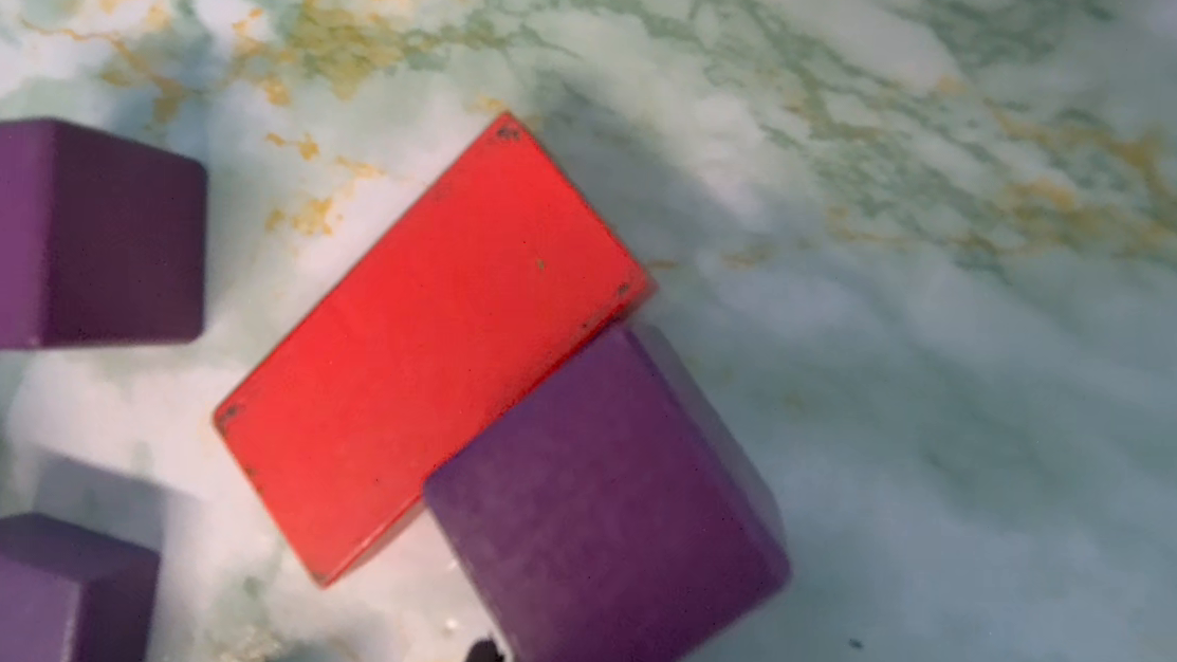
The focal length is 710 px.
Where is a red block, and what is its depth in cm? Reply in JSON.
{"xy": [497, 275], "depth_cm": 9.6}
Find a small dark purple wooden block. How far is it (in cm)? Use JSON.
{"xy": [47, 601], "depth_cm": 10.8}
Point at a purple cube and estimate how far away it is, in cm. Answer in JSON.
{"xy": [47, 226], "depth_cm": 9.6}
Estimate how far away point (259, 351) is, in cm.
12.0
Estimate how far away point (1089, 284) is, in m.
0.093
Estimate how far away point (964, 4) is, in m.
0.098
